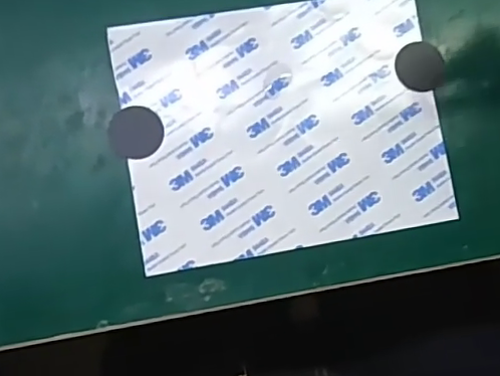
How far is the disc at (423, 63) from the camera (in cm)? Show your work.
Endpoints: (394, 66), (446, 66)
True size ≈ 3.0 cm
Apparent size = 446 - 394 = 52 px
Focal length ≈ 590 px
Distance from the camera = focal length * true size / apparent size = 590 * 3.0 / 52 = 34.0 cm
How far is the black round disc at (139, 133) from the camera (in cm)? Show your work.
Endpoints: (107, 132), (164, 132)
True size ≈ 3.1 cm
Apparent size = 164 - 107 = 57 px
Distance from the camera = focal length * true size / apparent size = 590 * 3.1 / 57 = 32.1 cm
